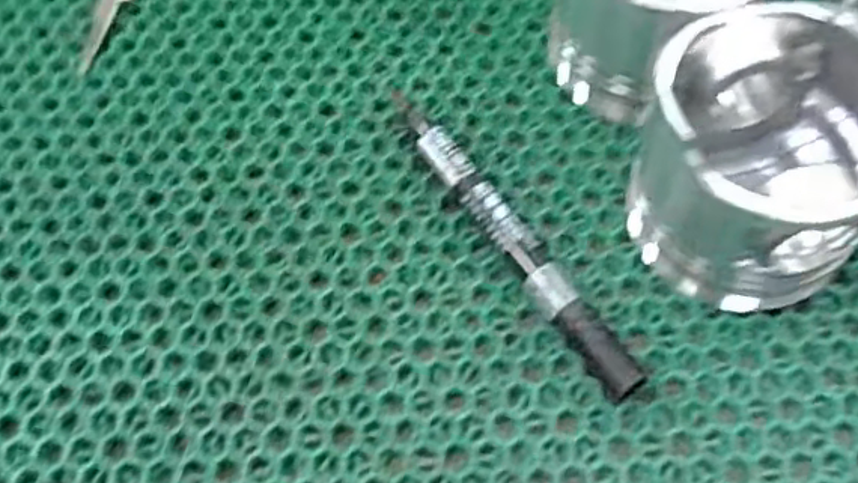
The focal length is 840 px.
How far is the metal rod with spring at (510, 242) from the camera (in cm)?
33.8
